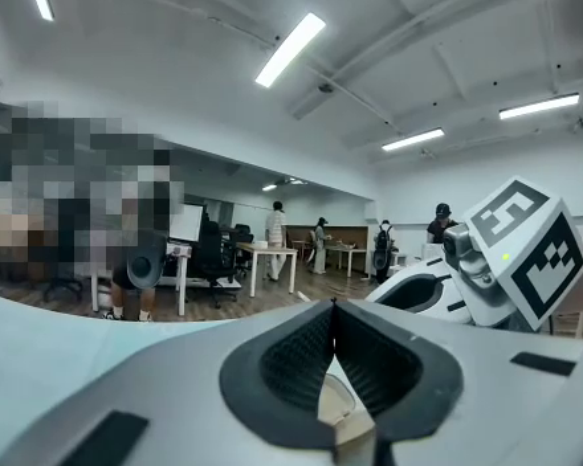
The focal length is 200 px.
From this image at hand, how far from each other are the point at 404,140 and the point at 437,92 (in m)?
1.007

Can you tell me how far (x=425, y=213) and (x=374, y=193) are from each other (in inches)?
58.87

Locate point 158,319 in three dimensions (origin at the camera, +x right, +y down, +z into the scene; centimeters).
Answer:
(-134.3, 88.8, 185.6)

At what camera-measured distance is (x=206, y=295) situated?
9.142 feet

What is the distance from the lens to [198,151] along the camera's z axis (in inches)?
115.87

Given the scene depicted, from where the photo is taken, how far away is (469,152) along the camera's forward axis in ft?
9.390

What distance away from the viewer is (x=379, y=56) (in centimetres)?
184.4

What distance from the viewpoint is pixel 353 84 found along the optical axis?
2.490m

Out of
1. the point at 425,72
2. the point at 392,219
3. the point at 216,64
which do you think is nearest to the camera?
the point at 425,72

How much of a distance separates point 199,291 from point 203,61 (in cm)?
361.5

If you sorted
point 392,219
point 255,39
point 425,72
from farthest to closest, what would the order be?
point 392,219 > point 425,72 > point 255,39

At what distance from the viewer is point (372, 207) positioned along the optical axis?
4.871 meters

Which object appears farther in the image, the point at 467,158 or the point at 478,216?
the point at 467,158

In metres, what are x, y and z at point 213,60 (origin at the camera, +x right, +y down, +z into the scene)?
(-1.388, -2.705, 2.505)

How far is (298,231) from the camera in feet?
20.228

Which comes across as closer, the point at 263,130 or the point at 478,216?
the point at 478,216

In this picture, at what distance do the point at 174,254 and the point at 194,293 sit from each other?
3.600 feet

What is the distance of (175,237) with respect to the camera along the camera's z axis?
2.080m

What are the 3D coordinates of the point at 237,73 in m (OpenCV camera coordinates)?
(-1.020, -2.633, 2.764)

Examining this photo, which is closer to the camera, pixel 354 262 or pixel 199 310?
pixel 199 310

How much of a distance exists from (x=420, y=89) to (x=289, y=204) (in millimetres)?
4463

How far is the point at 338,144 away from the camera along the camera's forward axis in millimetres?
4241

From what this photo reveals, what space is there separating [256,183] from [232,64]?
329.9 centimetres
